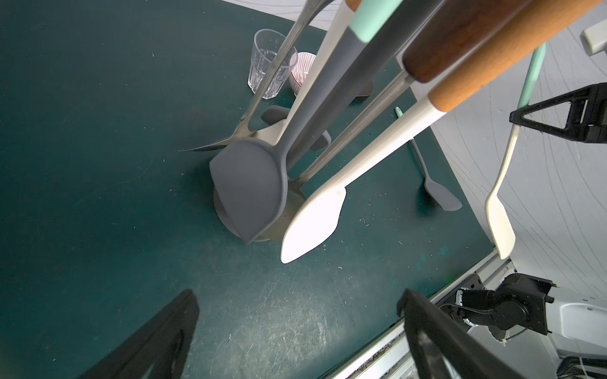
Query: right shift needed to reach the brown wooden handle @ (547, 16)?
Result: yes
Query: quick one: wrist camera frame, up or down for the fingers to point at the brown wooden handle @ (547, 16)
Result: Up, toward the brown wooden handle @ (547, 16).
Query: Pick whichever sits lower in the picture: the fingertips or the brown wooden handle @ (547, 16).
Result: The fingertips are lower in the picture.
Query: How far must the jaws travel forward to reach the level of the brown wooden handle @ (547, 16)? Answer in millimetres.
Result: Roughly 22 millimetres.
